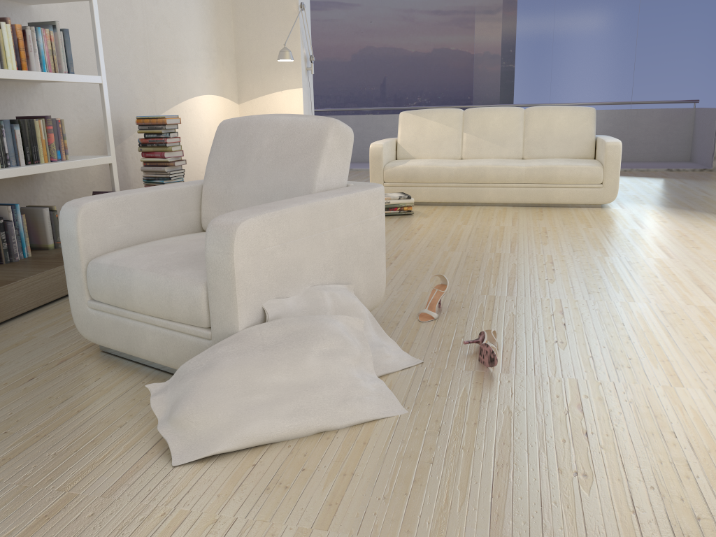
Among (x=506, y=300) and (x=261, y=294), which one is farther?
(x=506, y=300)

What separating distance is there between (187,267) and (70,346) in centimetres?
75

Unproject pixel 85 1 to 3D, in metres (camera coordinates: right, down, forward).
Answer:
(-1.82, -1.79, 4.15)

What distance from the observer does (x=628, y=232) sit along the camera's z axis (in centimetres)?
429

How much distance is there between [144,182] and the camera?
458 cm

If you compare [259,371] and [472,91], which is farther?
[472,91]

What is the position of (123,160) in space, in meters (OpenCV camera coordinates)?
(-1.75, -0.80, 4.62)

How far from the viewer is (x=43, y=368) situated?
221 centimetres

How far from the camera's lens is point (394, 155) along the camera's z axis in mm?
6158

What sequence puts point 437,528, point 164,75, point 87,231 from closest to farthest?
1. point 437,528
2. point 87,231
3. point 164,75

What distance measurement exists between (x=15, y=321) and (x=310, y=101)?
173 inches

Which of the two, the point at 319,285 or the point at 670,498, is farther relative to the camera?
the point at 319,285

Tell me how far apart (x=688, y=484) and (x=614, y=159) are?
421cm

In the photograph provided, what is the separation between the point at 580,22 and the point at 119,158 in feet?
19.8

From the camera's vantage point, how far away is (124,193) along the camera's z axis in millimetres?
2400

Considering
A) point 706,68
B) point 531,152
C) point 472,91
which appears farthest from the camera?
point 472,91

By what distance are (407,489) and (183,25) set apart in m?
4.97

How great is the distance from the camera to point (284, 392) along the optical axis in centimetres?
173

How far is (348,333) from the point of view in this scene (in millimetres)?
1940

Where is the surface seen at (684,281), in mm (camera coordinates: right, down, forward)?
(1632, 65, 3096)

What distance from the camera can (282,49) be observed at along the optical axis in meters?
5.57

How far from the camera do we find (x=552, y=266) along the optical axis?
136 inches

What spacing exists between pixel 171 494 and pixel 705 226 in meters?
4.23
